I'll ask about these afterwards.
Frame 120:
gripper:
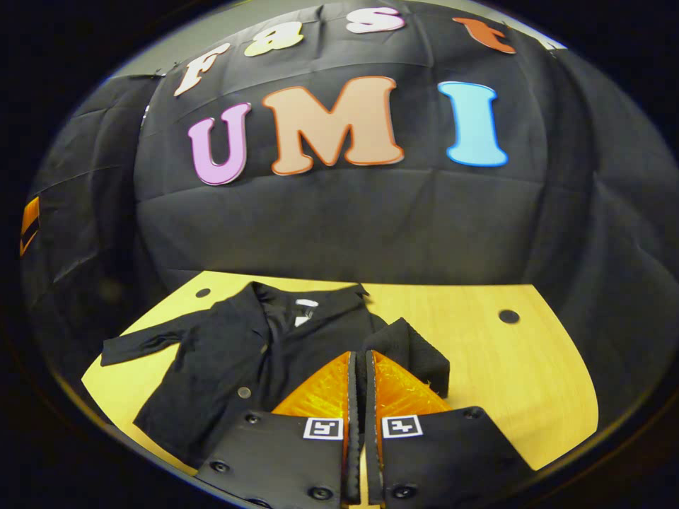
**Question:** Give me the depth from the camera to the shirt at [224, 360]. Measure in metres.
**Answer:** 0.336

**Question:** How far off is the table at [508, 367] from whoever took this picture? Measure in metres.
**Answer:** 0.274

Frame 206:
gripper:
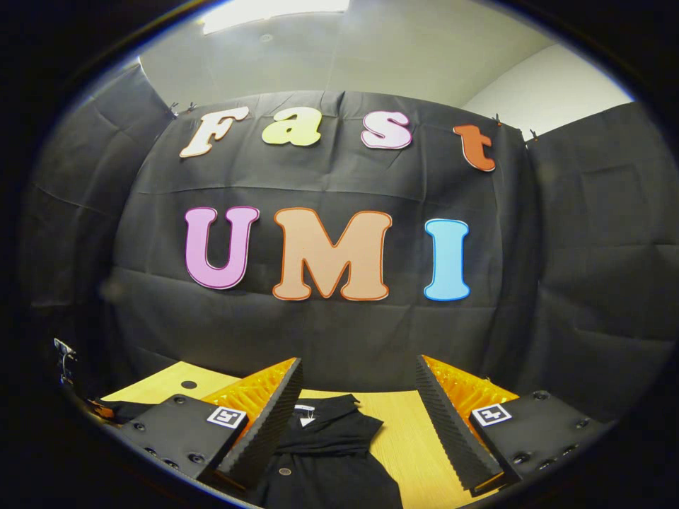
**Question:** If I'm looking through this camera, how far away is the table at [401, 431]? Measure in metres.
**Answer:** 0.387

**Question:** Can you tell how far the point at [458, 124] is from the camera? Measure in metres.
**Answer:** 0.826

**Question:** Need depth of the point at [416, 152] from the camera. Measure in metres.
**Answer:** 0.786

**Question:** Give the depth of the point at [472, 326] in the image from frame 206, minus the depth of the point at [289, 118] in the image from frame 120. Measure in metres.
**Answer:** 0.126

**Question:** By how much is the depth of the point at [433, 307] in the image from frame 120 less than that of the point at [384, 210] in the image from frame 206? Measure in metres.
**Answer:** 0.261

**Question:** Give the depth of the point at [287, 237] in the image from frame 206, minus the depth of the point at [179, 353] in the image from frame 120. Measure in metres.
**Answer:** 0.373

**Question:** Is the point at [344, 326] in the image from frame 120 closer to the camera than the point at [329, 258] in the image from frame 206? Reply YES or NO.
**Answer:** YES.

